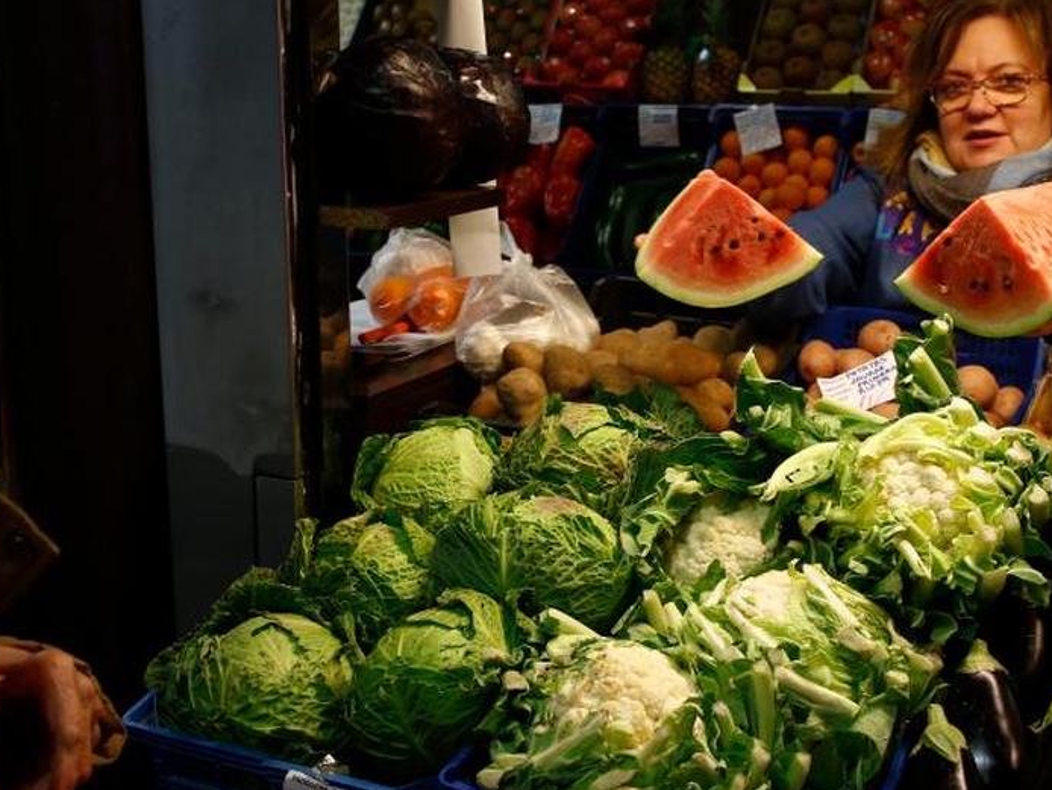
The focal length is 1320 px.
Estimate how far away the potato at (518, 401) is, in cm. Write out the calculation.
Edge pixels: (513, 369), (532, 423)
True size ≈ 11.9 cm
Size in the image = √((532 − 513)² + (423 − 369)²) = 57 px
Depth = focal length × true size ÷ size in the image = 1320 × 11.9 ÷ 57 = 275.6 cm
